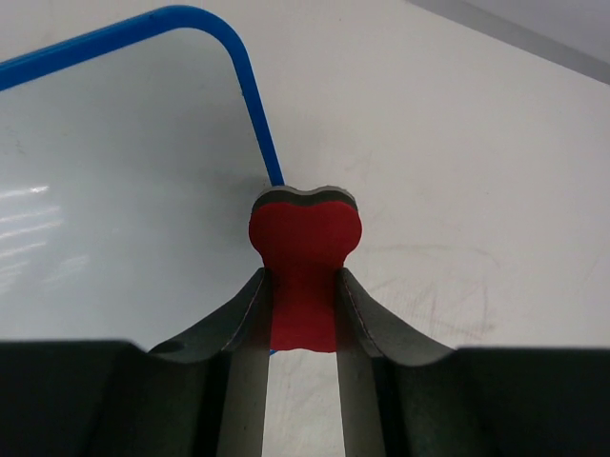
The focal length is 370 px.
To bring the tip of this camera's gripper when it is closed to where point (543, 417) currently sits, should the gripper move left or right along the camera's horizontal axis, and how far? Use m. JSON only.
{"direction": "right", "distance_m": 0.021}

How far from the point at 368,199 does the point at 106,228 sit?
7.71 inches

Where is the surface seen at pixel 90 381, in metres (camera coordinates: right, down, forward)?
(-0.019, 0.013, 0.033)

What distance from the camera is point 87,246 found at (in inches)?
10.03

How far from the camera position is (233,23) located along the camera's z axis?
0.277m

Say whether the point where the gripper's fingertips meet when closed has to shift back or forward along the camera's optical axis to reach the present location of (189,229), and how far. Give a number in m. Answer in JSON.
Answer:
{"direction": "forward", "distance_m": 0.120}

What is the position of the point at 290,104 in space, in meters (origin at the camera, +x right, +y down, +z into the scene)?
(-0.012, -0.100, 0.286)

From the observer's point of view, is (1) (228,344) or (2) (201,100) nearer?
(1) (228,344)

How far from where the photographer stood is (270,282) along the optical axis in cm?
13.1

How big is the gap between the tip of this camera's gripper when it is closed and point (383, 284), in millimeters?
168

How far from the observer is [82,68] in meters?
0.255

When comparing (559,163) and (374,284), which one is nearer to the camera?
(374,284)

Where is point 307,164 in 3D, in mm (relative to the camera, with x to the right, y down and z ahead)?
(1, -54, 289)

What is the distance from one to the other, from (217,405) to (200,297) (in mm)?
225

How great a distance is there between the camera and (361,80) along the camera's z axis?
0.299 meters

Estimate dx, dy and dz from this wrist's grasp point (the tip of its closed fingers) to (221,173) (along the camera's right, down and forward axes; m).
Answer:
(-0.061, -0.062, 0.126)

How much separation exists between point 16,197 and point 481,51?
0.380 m

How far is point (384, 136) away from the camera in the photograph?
0.304 m

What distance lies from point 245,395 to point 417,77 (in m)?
0.304

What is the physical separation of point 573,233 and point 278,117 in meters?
0.292

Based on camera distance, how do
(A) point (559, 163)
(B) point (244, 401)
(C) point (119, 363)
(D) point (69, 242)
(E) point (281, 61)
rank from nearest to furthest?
(C) point (119, 363) → (B) point (244, 401) → (D) point (69, 242) → (E) point (281, 61) → (A) point (559, 163)

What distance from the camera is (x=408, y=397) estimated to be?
0.050 m

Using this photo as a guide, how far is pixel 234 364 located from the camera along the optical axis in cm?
6.6

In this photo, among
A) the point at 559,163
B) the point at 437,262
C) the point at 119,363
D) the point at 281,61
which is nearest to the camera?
the point at 119,363

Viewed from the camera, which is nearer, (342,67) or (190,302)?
(190,302)

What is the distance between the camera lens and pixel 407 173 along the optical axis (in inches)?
12.12

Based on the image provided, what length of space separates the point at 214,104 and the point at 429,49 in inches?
7.29
